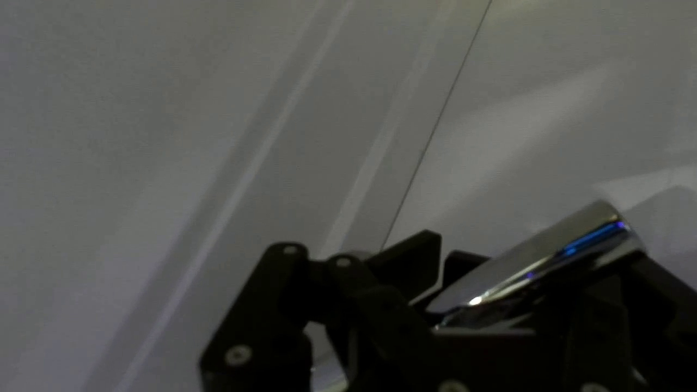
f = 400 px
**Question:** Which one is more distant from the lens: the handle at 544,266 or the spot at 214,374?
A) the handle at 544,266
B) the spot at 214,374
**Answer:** A)

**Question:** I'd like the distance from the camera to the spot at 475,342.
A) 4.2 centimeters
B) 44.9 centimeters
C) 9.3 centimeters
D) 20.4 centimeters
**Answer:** C)

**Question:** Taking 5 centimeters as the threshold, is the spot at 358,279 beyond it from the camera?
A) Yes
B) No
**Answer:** A)

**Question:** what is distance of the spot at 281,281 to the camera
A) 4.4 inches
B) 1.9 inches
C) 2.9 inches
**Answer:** A)

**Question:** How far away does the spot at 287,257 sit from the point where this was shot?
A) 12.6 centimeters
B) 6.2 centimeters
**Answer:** A)

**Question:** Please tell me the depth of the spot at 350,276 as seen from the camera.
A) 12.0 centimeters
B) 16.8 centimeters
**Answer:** A)

